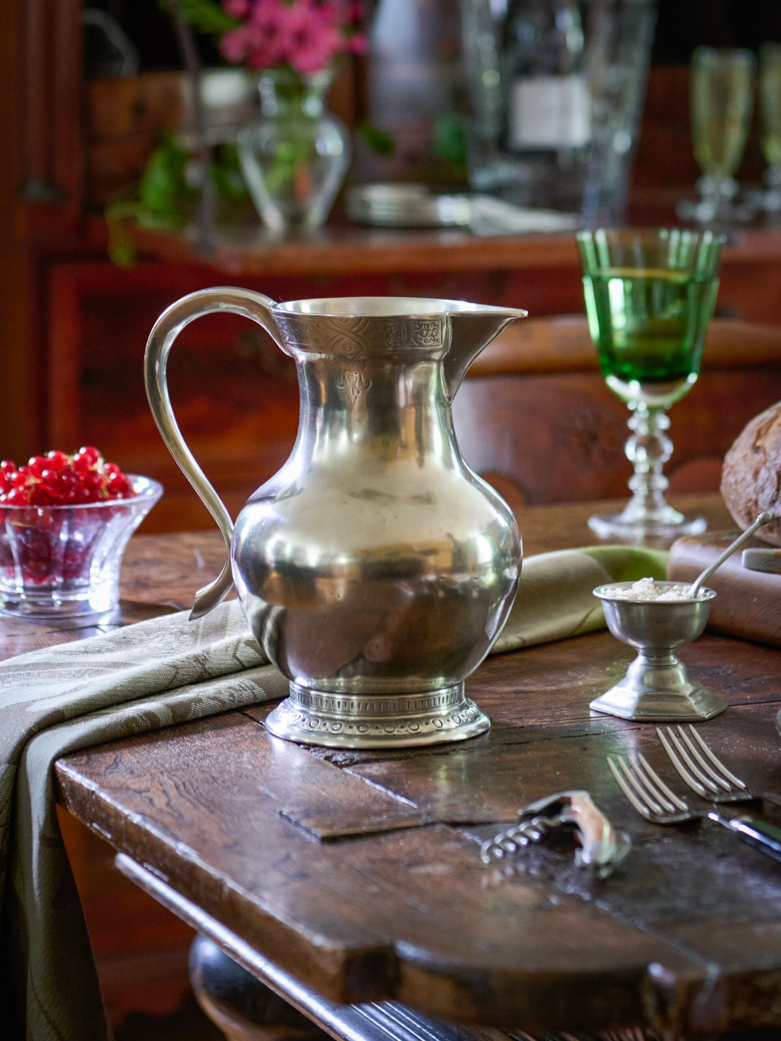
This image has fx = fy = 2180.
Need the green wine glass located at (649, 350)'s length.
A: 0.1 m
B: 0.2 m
B: 0.2 m
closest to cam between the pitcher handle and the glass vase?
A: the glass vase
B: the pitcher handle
B: the pitcher handle
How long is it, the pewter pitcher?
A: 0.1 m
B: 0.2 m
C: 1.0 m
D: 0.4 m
B: 0.2 m
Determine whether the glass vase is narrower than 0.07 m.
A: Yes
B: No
B: No
